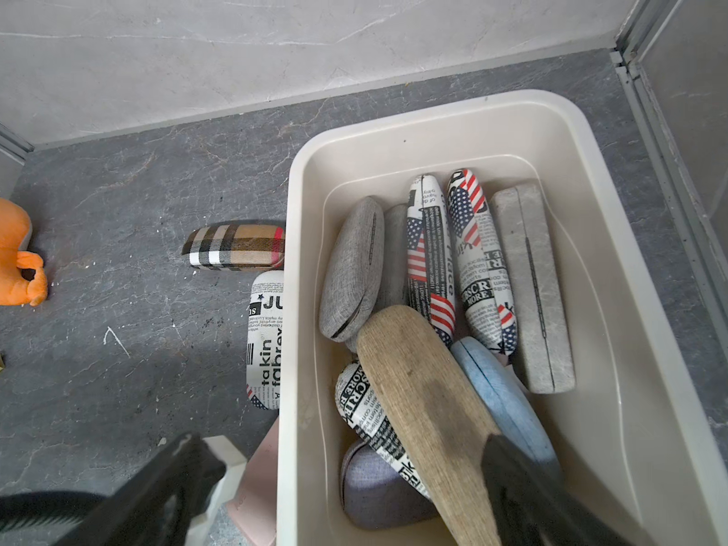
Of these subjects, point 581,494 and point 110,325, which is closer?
point 581,494

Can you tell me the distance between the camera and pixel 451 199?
287 millimetres

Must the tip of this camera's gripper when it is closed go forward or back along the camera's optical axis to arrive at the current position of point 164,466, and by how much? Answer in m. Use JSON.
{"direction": "back", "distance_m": 0.021}

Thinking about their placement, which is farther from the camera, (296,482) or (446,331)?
(446,331)

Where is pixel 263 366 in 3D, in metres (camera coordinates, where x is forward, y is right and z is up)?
(0.350, -0.118, -0.102)

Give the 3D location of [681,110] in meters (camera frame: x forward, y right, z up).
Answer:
(0.433, 0.419, 0.201)

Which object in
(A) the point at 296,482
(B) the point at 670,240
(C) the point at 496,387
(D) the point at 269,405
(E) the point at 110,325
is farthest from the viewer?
(E) the point at 110,325

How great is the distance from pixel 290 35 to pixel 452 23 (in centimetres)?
24.5

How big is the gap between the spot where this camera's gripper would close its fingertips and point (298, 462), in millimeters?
117

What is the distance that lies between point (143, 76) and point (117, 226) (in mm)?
253

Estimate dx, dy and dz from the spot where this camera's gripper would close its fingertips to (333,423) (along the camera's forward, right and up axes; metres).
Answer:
(0.150, -0.020, -0.062)

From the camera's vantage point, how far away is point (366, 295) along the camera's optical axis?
221 millimetres

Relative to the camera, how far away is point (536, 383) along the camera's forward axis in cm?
25.4

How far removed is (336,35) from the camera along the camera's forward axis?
1.544 ft

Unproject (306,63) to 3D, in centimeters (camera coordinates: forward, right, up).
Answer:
(50.7, -9.7, 32.8)

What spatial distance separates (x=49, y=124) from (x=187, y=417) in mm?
678

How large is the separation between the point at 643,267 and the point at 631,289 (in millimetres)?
15

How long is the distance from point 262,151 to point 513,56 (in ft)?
1.386

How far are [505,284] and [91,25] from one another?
677 millimetres

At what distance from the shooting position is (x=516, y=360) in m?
0.268

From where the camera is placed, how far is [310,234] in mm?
259

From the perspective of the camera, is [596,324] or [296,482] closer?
[296,482]

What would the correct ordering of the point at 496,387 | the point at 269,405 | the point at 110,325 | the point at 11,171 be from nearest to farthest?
the point at 496,387
the point at 269,405
the point at 110,325
the point at 11,171

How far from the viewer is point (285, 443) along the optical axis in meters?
0.190

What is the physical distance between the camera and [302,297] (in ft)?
0.746

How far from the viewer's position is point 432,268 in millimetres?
265

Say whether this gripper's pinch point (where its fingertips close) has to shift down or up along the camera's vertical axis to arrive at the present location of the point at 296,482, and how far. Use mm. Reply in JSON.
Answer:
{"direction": "down", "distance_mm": 68}
